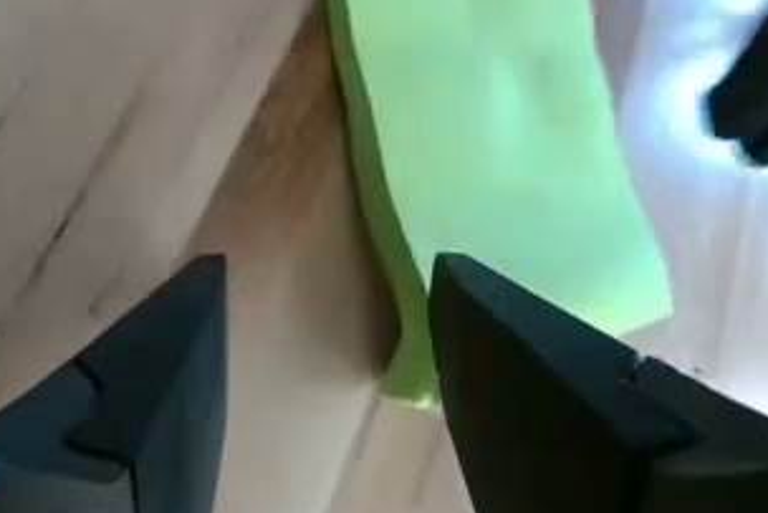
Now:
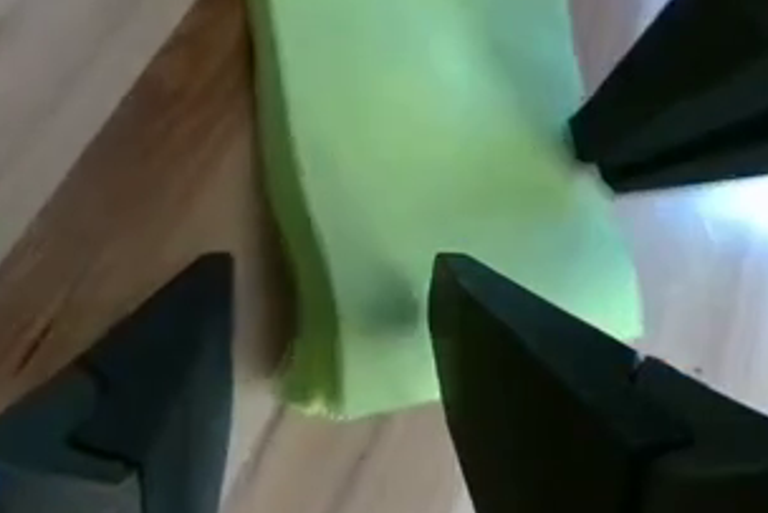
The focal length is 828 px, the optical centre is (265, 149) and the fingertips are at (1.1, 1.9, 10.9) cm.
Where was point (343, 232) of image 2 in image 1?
[427, 242]
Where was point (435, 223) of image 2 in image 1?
[497, 227]
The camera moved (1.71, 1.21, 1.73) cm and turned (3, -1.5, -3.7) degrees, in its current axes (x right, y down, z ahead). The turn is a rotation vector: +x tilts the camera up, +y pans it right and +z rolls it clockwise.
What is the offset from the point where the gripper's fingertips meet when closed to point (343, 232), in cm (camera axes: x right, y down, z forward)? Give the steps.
Match in image 1: (427, 242)
Lens distortion: small
Corrected for the turn = (427, 242) rotated by (-3, 1.5, 3.7) degrees = (443, 298)
Disparity in x = 443 − 343 = 100 px
Pixels from centre = 443 − 265 = 178 px
Depth = (focal length × move right − pixels from centre × move ahead) / disparity = (828 × 1.71 − 178 × 1.73) / 100 = (1415.88 − 307.94) / 100 = 1107.94 / 100 = 11.1 cm
Right of the camera = (x − centre x) × depth / focal length = (343 − 265) × 11.1 / 828 = 1.0 cm
Down from the camera = (y − centre y) × depth / focal length = (232 − 149) × 11.1 / 828 = 1.1 cm
Offset = (right, down, depth) − fingertips = (1.0, 1.1, 11.1) − (1.1, 1.9, 10.9) = (-0.1, -0.8, 0.2) cm
Would the fingertips close on that exact spot? yes
